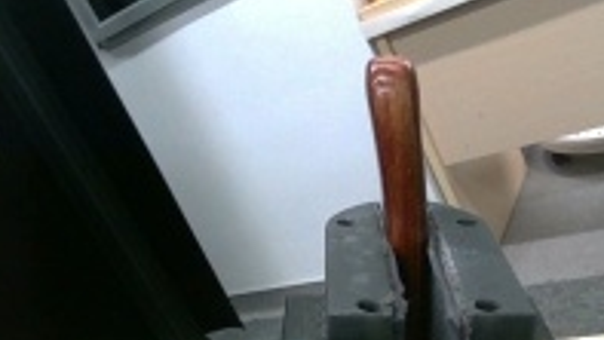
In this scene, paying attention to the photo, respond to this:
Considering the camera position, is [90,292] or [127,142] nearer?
[127,142]

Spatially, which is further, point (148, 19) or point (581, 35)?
point (148, 19)

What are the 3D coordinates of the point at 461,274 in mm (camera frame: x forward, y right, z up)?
(84, 21, -13)

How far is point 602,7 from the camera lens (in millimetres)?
1263

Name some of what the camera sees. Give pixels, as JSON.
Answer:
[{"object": "handle", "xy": [397, 179]}]

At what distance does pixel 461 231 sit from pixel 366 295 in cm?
2.3

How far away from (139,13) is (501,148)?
95.1 cm

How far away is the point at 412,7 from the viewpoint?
4.604 feet

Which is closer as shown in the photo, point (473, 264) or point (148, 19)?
point (473, 264)

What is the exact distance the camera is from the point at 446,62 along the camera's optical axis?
1.464 metres

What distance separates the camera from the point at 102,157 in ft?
5.372

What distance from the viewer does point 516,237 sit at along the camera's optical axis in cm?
174.3

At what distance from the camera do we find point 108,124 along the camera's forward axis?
1.585m

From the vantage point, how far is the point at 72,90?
5.202ft

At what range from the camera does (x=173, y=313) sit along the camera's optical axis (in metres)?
1.720

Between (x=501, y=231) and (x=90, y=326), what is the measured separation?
1.114 meters

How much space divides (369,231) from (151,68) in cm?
176.7

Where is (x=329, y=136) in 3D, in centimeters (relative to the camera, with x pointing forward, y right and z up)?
(166.7, 7.2, 8.2)
